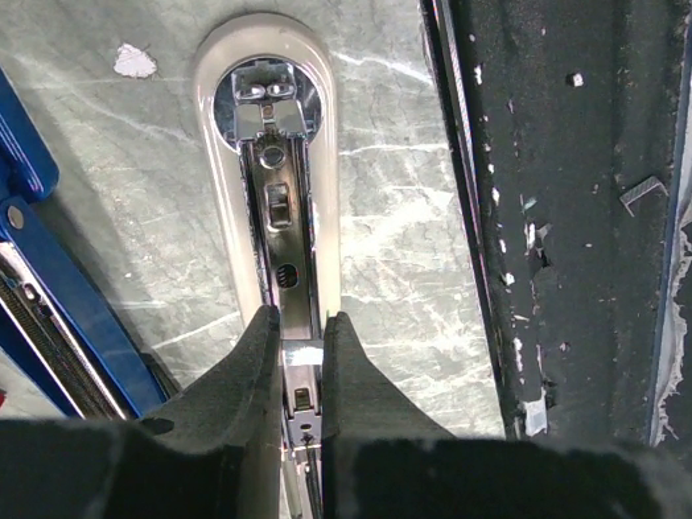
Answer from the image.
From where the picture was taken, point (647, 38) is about 15.7cm away.
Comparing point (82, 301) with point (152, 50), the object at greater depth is point (82, 301).
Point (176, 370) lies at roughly 21.0cm from the camera.
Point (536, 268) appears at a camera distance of 20.7cm.
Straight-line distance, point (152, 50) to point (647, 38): 13.2cm.
